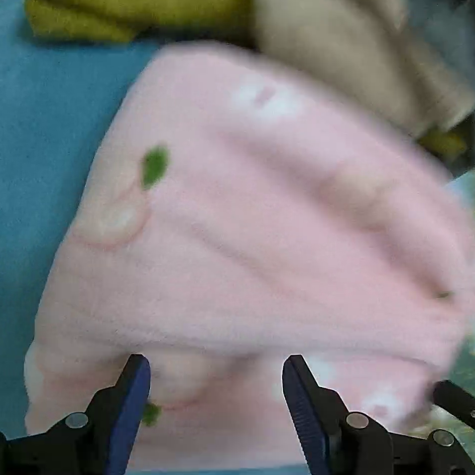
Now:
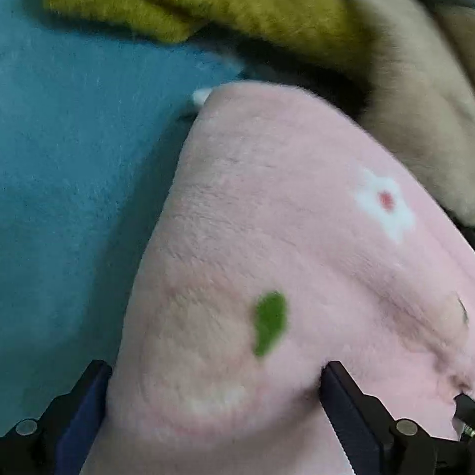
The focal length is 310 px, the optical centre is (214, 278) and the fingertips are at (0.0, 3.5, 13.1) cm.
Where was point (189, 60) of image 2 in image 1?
[137, 54]
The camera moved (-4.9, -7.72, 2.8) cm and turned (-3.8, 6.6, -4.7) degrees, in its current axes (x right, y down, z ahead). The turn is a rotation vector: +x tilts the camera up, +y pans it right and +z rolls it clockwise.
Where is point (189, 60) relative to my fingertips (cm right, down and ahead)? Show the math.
In image 1: (137, 54)
Lens distortion: too large to triangulate
Estimated depth ≈ 14.9 cm
Right of the camera ≈ -1.5 cm
Down from the camera ≈ -12.9 cm
From the fingertips = (right, down, depth) - fingertips = (-1.5, -12.9, 14.9) - (0.0, 3.5, 13.1) = (-1.5, -16.4, 1.8) cm
Between the fingers? no
